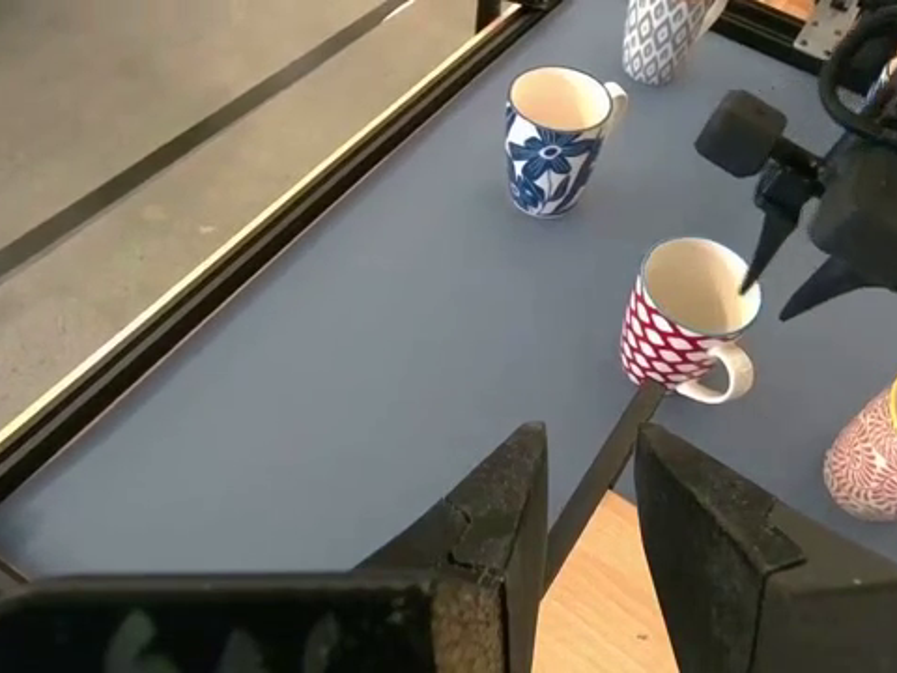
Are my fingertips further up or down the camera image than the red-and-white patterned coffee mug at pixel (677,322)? down
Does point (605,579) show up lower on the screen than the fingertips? yes
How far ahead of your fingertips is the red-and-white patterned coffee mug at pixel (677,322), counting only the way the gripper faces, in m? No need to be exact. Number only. 0.27
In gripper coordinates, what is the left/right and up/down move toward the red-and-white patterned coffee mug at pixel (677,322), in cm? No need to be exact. 8 right, then 7 down
